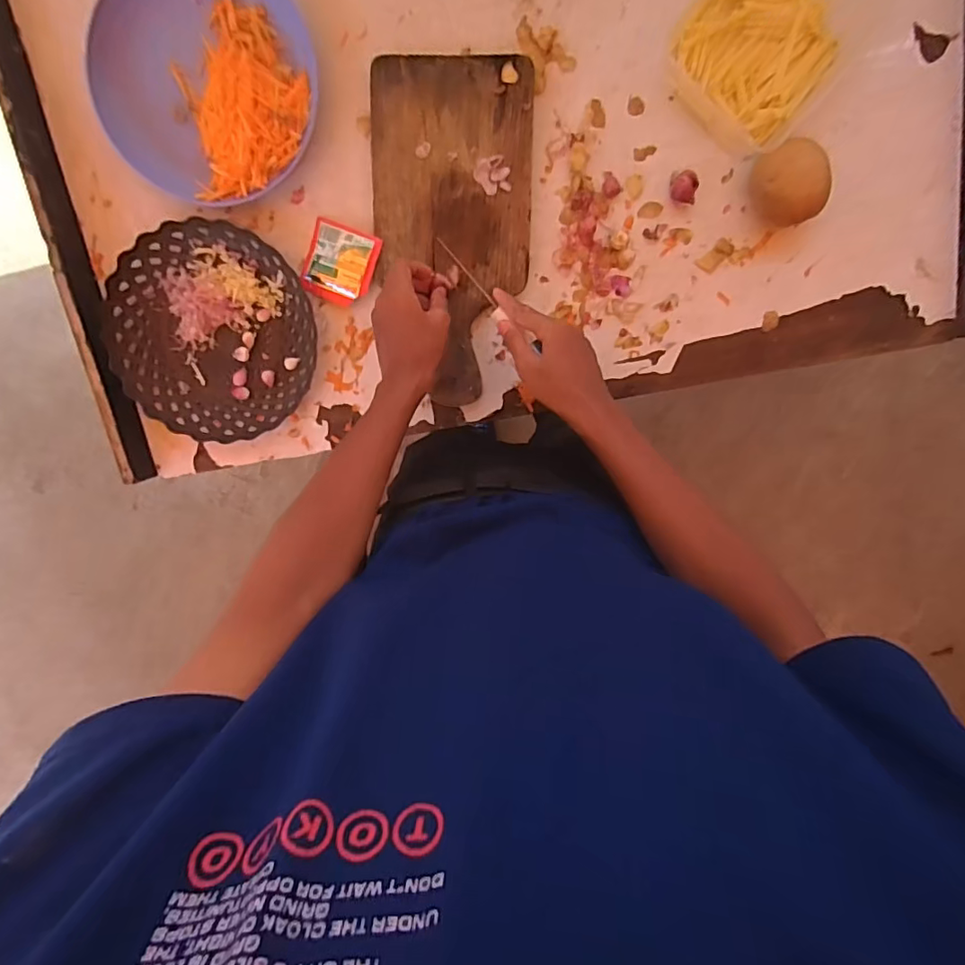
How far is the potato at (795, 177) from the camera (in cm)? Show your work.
Opposite edges: (791, 137), (791, 226)
Actual size ≈ 9.2 cm
Apparent size = 226 - 137 = 89 px
Focal length ≈ 530 px
Distance = focal length · actual size / apparent size = 530 · 9.2 / 89 = 54.8 cm
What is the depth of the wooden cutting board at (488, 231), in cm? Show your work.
Opposite edges: (450, 56), (450, 409)
Actual size ≈ 37.7 cm
Apparent size = 409 - 56 = 353 px
Distance = focal length · actual size / apparent size = 530 · 37.7 / 353 = 56.6 cm
